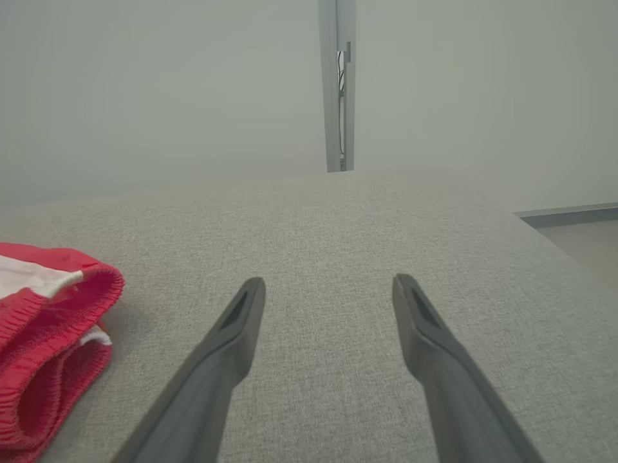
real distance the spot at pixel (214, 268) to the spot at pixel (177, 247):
5.3 cm
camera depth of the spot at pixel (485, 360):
17.9 cm
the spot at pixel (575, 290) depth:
22.2 cm
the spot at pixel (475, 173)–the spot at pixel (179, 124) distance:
69.5 cm
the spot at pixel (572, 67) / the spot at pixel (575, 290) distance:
70.9 cm
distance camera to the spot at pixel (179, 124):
67.7 cm
